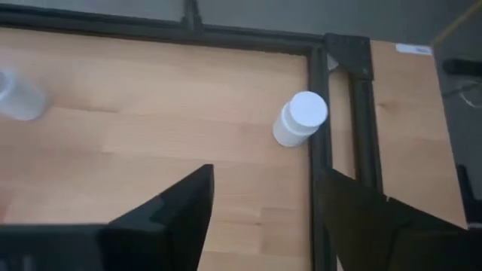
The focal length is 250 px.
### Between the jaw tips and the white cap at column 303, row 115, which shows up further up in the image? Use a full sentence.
The white cap at column 303, row 115 is further up in the image.

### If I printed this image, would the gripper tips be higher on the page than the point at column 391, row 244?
Yes.

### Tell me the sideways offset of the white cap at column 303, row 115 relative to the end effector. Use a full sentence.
Compared with the fingertips, the white cap at column 303, row 115 sits off to the side by 47 mm to the right.

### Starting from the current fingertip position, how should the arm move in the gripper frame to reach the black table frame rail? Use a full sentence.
For the jaws to reach the black table frame rail, they need to travel 124 mm to the right, 49 mm up and 226 mm forward.

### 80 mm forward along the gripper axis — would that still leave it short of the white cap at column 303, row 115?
Yes.

